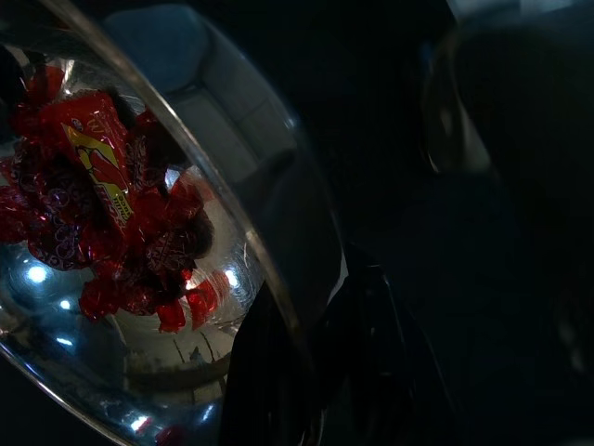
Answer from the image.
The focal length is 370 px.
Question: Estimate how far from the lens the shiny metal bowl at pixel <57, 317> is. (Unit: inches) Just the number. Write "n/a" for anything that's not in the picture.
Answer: 7.7

